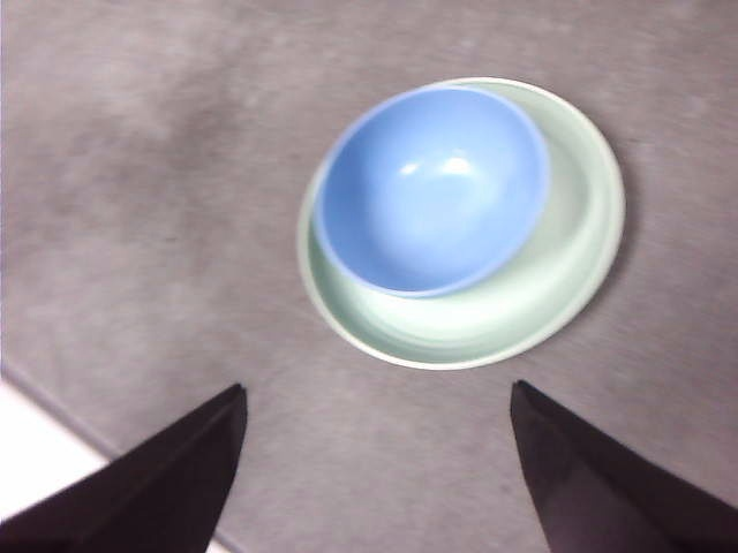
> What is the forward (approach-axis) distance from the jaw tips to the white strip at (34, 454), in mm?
Approx. 217 millimeters.
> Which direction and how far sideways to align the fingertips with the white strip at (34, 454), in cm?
26.3 centimeters left.
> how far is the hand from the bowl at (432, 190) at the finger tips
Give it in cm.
Approx. 26.4 centimeters.
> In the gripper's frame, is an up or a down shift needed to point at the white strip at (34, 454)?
Down.
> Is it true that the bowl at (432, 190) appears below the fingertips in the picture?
No.
